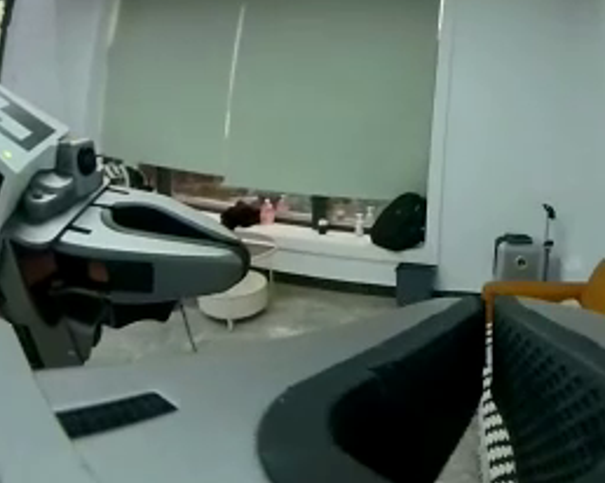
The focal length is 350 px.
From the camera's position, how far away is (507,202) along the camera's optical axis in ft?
8.256

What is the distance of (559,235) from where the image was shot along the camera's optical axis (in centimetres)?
234.6

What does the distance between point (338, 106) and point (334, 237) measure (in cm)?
120.5

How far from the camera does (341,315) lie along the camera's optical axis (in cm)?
304.1

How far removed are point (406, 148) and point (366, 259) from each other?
3.374ft

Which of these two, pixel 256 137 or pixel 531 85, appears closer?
pixel 531 85

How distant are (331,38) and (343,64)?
29.2 cm

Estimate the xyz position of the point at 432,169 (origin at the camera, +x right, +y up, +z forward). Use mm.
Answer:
(1011, 548, 2736)

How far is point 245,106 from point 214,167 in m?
0.729

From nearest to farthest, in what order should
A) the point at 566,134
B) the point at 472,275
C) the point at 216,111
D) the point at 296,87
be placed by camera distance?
1. the point at 566,134
2. the point at 472,275
3. the point at 296,87
4. the point at 216,111

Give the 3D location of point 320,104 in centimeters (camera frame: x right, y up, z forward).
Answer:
(10.3, 124.6, 328.1)

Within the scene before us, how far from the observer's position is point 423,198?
2.995 metres

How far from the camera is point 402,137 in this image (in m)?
2.997

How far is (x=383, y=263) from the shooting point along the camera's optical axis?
124.57 inches

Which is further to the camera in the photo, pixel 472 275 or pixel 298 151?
pixel 298 151

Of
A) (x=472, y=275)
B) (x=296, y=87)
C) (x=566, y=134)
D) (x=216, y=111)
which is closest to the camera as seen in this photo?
(x=566, y=134)

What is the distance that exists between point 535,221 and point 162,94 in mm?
4174

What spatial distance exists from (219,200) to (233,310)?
1592mm

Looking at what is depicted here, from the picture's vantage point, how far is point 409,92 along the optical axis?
285.9 cm

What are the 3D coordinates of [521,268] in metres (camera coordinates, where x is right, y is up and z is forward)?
(1.553, -0.290, 2.370)

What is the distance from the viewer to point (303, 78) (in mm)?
3300

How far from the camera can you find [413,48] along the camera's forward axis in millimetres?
2735

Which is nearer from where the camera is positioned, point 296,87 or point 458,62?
point 458,62
